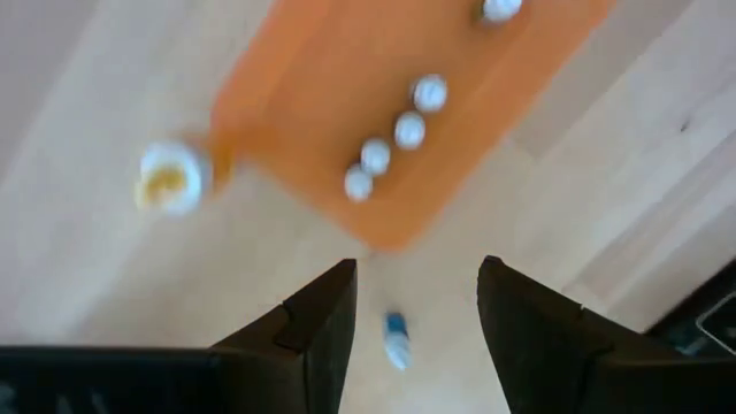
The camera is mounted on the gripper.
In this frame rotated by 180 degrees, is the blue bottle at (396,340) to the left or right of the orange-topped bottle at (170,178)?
Left.
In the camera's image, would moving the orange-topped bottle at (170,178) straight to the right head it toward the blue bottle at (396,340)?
Yes.
